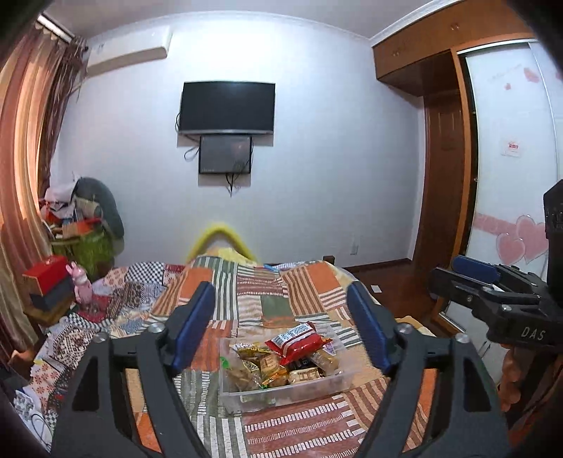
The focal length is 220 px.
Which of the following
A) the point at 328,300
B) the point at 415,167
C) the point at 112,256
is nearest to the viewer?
the point at 328,300

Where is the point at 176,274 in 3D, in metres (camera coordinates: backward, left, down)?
(-1.017, 0.553, 0.246)

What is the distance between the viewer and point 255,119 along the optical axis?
4.908ft

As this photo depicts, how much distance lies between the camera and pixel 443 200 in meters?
1.762

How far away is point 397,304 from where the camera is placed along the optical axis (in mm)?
1556

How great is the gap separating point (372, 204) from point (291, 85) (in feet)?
4.466

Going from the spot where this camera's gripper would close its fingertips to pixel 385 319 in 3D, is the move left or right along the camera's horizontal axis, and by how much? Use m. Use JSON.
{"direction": "right", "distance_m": 0.051}

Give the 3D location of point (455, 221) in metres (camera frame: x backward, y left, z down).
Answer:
(-1.613, -1.687, -0.066)

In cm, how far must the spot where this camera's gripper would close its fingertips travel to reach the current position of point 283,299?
68.0

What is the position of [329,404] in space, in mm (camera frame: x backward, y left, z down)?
(-296, -88, 330)

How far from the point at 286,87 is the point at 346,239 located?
4.890ft

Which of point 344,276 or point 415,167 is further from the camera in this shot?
point 415,167

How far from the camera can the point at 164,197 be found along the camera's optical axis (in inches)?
59.88

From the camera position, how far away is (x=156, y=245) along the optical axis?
1.582 metres

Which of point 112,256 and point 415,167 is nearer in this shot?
point 112,256

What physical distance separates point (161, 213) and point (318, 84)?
1726mm

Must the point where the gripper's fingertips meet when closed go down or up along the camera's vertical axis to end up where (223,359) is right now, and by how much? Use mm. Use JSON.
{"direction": "down", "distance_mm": 206}

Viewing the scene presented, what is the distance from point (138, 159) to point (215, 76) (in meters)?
0.911

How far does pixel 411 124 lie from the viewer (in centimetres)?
192.9

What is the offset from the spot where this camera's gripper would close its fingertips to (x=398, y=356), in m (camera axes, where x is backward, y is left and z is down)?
(0.058, -0.051, 0.021)

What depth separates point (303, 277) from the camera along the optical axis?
3.001 feet

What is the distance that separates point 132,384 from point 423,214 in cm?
268.0

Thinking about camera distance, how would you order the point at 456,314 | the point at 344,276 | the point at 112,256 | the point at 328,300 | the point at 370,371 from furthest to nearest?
the point at 112,256 > the point at 456,314 > the point at 344,276 > the point at 328,300 > the point at 370,371

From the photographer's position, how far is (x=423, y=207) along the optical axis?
2072mm

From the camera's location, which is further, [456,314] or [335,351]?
[456,314]

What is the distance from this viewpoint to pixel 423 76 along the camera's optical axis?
4.303 feet

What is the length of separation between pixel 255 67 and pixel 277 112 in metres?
0.470
